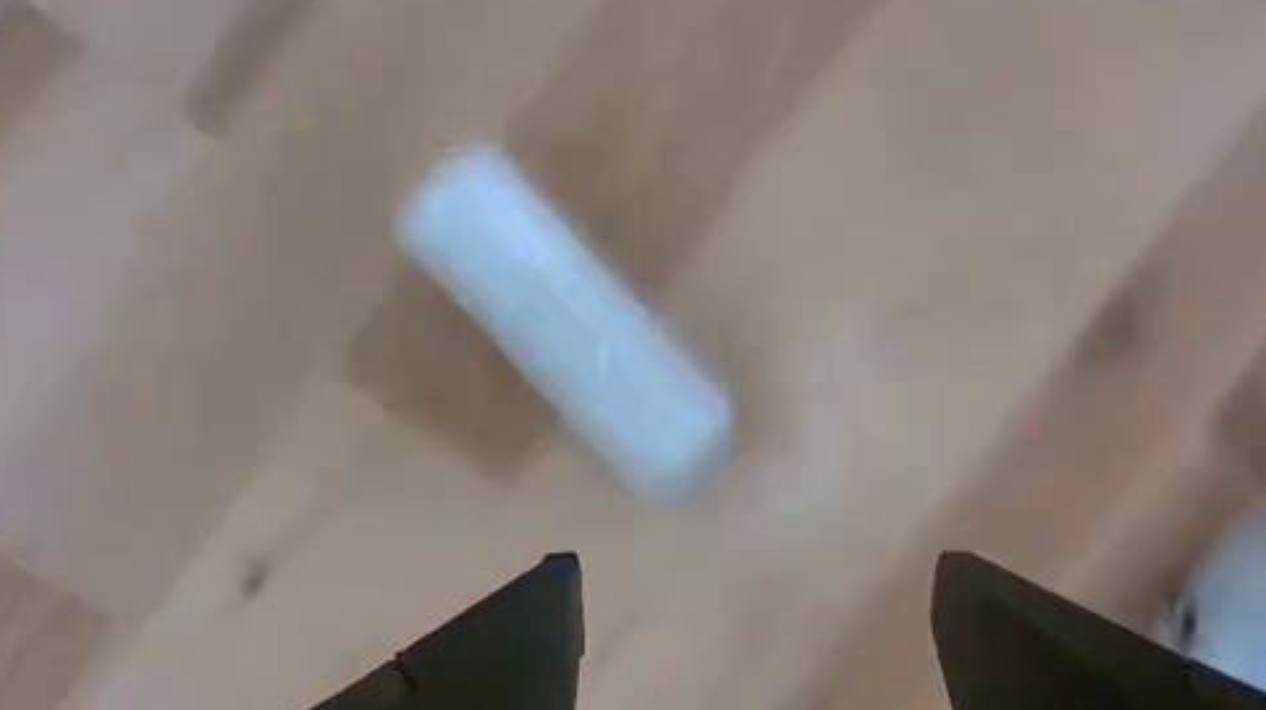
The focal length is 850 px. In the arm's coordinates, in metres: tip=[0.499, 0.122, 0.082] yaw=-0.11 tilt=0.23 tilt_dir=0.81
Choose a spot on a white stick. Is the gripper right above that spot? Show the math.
White stick: pixel (570, 357)
Going straight down, the gripper lands at: (686, 471)
Offset right in the image ~ -0.023 m
Offset up in the image ~ 0.024 m
Image right, in the arm's axes = (cos(yaw), sin(yaw)) = (cos(-0.11), sin(-0.11)) = (0.994, -0.110)
Image up, in the arm's axes = (-sin(yaw), cos(yaw)) = (0.110, 0.994)
Move = offset right * image right + offset up * image up = -0.023 * (0.994, -0.110) + 0.024 * (0.110, 0.994) = (-0.020, 0.026) m
New position = tip + move = (0.499, 0.122) + (-0.020, 0.026) = (0.479, 0.148) m
Length of the move = sqrt((-0.020)**2 + 0.026**2) = 0.033 m
Lined up (within 0.02 m)? 0.033 >= 0.02, so no
